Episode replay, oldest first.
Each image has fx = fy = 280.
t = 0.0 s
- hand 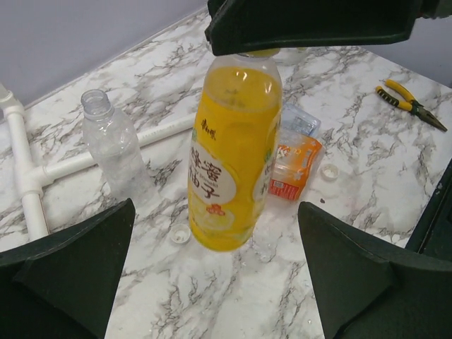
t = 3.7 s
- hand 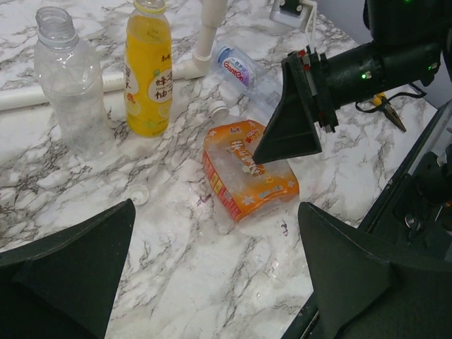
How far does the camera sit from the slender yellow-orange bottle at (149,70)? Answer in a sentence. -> The scene depth at the slender yellow-orange bottle at (149,70) is 32cm.
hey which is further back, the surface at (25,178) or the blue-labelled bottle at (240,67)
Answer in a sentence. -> Measured from the camera, the farther of the surface at (25,178) and the blue-labelled bottle at (240,67) is the blue-labelled bottle at (240,67).
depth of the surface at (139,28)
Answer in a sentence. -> The estimated depth of the surface at (139,28) from the camera is 28cm.
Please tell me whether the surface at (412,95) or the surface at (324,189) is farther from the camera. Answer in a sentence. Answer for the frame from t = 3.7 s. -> Between the surface at (412,95) and the surface at (324,189), the greater distance from the camera belongs to the surface at (412,95).
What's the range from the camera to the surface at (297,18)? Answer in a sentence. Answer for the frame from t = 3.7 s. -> Along the camera's viewing axis, the surface at (297,18) is 29cm out.
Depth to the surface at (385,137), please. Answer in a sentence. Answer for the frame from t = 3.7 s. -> Looking through the camera, the surface at (385,137) is about 57cm away.
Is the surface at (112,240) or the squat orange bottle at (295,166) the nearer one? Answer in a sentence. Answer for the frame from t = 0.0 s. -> In the depth comparison of the surface at (112,240) and the squat orange bottle at (295,166), the closer one is the surface at (112,240).
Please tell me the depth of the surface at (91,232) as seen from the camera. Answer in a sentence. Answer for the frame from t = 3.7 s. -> Relative to the camera, the surface at (91,232) sits at a depth of 10cm.
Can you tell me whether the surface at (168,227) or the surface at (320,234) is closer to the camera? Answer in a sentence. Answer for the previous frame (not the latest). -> Of the surface at (168,227) and the surface at (320,234), nearest the camera position is the surface at (320,234).
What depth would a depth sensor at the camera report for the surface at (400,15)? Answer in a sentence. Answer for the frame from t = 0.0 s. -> The surface at (400,15) has a depth from the camera of 11cm.
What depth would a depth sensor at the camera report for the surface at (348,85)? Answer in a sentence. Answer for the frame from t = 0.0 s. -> Measured from the camera, the surface at (348,85) is 63cm away.
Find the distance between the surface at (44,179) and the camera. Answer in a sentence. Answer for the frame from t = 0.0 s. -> The depth of the surface at (44,179) is 45cm.
